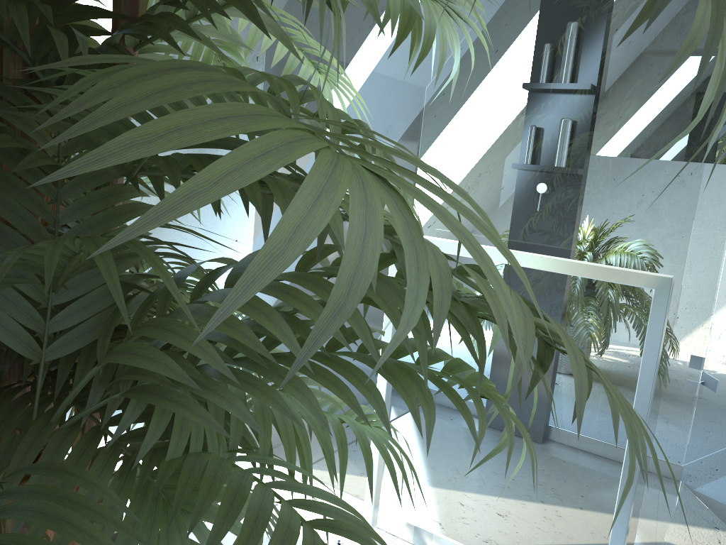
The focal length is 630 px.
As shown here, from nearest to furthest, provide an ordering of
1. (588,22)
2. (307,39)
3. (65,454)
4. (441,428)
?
(65,454)
(307,39)
(588,22)
(441,428)

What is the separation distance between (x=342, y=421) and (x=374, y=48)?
1309mm

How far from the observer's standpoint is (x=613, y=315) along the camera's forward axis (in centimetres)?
139

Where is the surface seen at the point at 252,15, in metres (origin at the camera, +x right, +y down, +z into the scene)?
(-0.08, -0.18, 0.44)

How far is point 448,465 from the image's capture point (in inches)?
65.2

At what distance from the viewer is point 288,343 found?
392 mm

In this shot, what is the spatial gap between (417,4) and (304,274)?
0.96 ft

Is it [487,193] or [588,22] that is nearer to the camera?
[588,22]

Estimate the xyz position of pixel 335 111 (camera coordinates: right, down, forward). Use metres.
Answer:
(-0.02, -0.13, 0.50)

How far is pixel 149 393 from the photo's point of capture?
1.38ft

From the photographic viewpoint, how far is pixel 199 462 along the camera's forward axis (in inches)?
16.9

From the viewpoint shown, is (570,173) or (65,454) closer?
(65,454)

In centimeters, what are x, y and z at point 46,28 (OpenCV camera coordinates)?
(-22, -17, 43)

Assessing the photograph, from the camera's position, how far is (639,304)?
136 centimetres

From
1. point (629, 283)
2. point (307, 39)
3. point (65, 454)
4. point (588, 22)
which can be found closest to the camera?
point (65, 454)

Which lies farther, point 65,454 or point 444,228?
point 444,228

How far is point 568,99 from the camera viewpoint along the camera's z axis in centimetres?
140

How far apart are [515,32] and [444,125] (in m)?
0.27

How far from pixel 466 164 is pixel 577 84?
1.02 ft

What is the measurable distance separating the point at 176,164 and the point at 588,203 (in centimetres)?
117

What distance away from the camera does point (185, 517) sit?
44 cm

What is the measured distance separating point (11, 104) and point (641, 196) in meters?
1.22

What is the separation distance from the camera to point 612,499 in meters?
1.43
